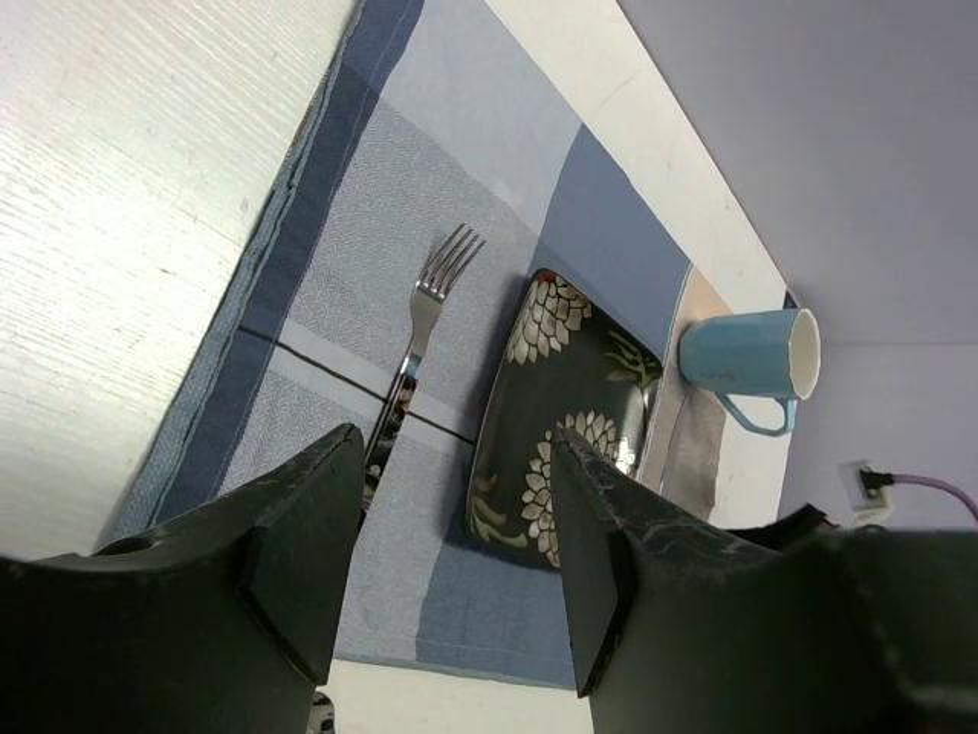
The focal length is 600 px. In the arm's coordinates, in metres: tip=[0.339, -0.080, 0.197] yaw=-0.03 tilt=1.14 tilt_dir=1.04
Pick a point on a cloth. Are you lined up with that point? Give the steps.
Cloth: pixel (436, 129)
Going straight down, the gripper lands at: (183, 418)
Offset right in the image ~ 0.141 m
Offset up in the image ~ 0.176 m
Image right, in the arm's axes = (cos(yaw), sin(yaw)) = (cos(-0.03), sin(-0.03)) = (1.000, -0.030)
Image up, in the arm's axes = (-sin(yaw), cos(yaw)) = (0.030, 1.000)
Move = offset right * image right + offset up * image up = 0.141 * (1.000, -0.030) + 0.176 * (0.030, 1.000) = (0.146, 0.172) m
New position = tip + move = (0.339, -0.080) + (0.146, 0.172) = (0.485, 0.092) m
Distance to move = sqrt(0.146**2 + 0.172**2) = 0.226 m
Lined up (within 0.02 m)? 0.226 >= 0.02, so no
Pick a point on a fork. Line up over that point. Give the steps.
Fork: pixel (450, 260)
Going straight down, the gripper lands at: (183, 418)
Offset right in the image ~ 0.157 m
Offset up in the image ~ 0.098 m
Image right, in the arm's axes = (cos(yaw), sin(yaw)) = (cos(-0.03), sin(-0.03)) = (1.000, -0.030)
Image up, in the arm's axes = (-sin(yaw), cos(yaw)) = (0.030, 1.000)
Move = offset right * image right + offset up * image up = 0.157 * (1.000, -0.030) + 0.098 * (0.030, 1.000) = (0.160, 0.093) m
New position = tip + move = (0.339, -0.080) + (0.160, 0.093) = (0.499, 0.013) m
Distance to move = sqrt(0.160**2 + 0.093**2) = 0.185 m
Lined up before the move (within 0.02 m)? 0.185 >= 0.02, so no
